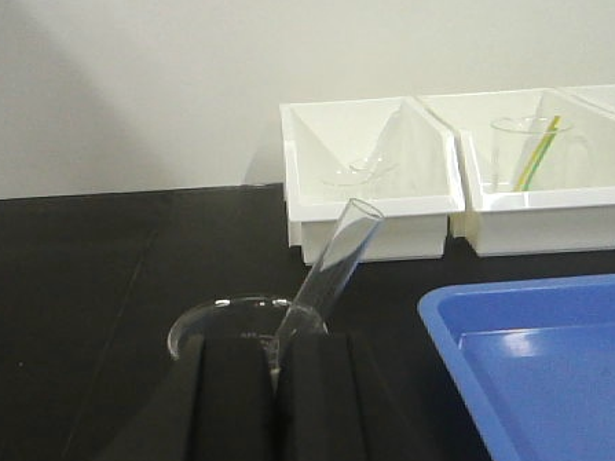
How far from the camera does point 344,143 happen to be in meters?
0.790

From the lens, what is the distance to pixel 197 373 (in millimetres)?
101

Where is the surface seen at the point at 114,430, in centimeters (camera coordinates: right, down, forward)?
(-11.9, 12.3, 41.9)

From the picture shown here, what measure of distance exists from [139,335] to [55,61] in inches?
17.01

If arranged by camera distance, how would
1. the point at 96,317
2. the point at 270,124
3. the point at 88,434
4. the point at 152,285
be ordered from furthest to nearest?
the point at 270,124 > the point at 152,285 > the point at 96,317 > the point at 88,434

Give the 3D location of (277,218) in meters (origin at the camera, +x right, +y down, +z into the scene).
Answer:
(-0.033, -0.014, 0.748)

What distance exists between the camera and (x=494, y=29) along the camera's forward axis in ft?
2.674

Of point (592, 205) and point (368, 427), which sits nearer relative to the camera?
point (368, 427)

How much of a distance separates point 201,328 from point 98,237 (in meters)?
0.378

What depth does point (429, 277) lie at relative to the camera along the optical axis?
23.26 inches

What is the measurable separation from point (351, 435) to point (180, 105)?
0.779 m

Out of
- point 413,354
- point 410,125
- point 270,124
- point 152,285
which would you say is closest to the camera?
point 413,354

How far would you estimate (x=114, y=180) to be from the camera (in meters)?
0.857

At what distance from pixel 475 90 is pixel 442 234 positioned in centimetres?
29.9

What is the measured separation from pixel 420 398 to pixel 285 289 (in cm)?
18.2

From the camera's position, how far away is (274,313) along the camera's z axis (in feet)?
1.174

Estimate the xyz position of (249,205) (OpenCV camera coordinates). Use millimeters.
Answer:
(-68, -29, 790)

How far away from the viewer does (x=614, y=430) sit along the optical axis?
0.401 metres

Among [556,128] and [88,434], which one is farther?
[556,128]

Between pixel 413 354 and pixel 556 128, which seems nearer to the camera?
pixel 413 354

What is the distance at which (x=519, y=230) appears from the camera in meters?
0.613

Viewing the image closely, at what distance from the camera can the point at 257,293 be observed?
58.1 centimetres

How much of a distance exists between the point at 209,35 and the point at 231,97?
0.256 ft
